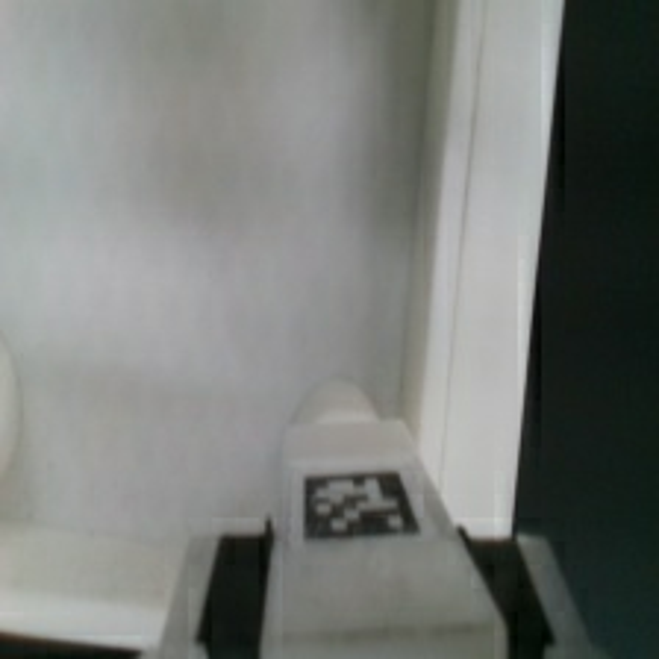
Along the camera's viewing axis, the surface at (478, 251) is 12.3 centimeters out.
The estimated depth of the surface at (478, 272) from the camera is 12.3 centimeters.
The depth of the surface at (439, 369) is 12.5 centimeters.
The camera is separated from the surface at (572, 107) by 15.1 centimeters.
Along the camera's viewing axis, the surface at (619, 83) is 15.2 centimeters out.
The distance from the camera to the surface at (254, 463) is 15.1 centimeters.
